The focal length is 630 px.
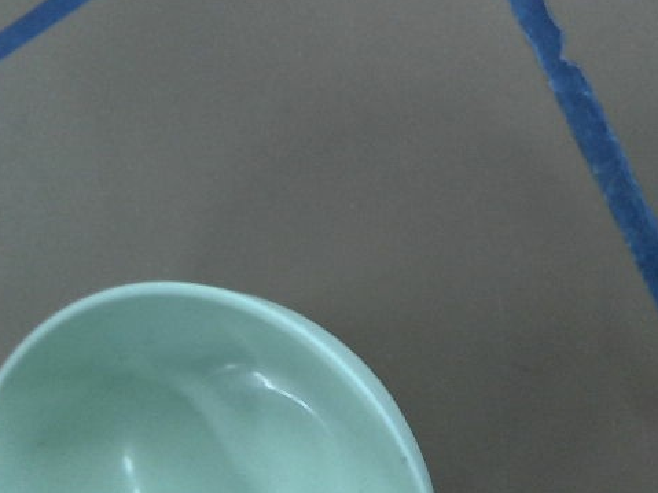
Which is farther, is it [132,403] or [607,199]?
[132,403]

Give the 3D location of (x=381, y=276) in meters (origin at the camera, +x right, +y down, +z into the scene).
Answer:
(0.016, 0.009, 0.199)

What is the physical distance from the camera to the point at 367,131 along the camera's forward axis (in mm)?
198

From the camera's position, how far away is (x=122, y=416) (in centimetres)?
20.6

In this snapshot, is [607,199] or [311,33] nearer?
[607,199]

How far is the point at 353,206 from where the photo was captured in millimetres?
201

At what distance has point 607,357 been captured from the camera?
0.585 feet

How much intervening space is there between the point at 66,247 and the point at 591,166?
0.18 meters

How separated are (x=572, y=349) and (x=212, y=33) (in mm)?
153

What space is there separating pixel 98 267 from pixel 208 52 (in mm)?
86

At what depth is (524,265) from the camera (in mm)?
185

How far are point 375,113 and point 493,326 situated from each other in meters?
0.07

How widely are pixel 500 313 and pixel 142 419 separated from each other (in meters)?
0.12

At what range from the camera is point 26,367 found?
175 mm

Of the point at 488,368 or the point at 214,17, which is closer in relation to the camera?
the point at 488,368

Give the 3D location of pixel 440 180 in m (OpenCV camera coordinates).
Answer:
(0.034, -0.020, 0.191)

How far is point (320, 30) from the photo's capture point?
202mm

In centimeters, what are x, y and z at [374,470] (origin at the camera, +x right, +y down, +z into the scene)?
(1.4, 6.7, 19.2)

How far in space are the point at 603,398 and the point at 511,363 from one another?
0.088 ft

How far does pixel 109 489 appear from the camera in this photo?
209 millimetres

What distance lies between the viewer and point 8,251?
24.5cm
